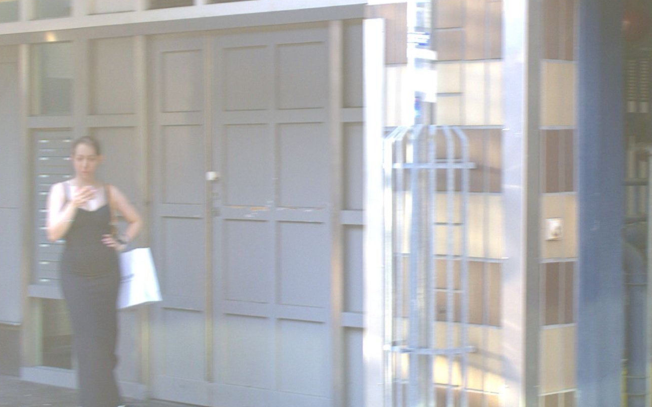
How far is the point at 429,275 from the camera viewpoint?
6.48 meters

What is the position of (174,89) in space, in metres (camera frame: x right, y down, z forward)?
(-0.89, -0.66, 10.06)

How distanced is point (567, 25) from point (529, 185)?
0.64m

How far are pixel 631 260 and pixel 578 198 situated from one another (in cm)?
50

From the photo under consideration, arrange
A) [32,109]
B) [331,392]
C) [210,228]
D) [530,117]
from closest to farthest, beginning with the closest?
1. [530,117]
2. [331,392]
3. [210,228]
4. [32,109]

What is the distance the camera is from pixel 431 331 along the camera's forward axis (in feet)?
21.3

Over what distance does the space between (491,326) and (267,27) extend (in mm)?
3317

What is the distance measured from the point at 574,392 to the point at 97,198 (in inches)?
132

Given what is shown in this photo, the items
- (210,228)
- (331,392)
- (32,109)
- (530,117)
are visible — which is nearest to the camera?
(530,117)

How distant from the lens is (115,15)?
409 inches

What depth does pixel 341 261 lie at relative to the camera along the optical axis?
9.09 m

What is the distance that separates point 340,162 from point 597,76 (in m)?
2.68

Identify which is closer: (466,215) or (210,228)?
(466,215)

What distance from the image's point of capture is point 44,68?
10.9 meters

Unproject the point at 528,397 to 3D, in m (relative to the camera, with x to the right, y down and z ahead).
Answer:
(0.76, 0.73, 6.42)

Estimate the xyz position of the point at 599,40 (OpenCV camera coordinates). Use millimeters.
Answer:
(1055, -625, 6579)

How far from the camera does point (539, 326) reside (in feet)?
21.1

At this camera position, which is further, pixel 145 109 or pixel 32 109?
pixel 32 109

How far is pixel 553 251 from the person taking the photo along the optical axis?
6.39 meters

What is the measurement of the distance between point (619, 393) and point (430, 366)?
0.85 metres

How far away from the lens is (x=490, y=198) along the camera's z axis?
648 centimetres

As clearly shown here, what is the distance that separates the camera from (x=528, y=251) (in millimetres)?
6410

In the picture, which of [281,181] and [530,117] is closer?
[530,117]
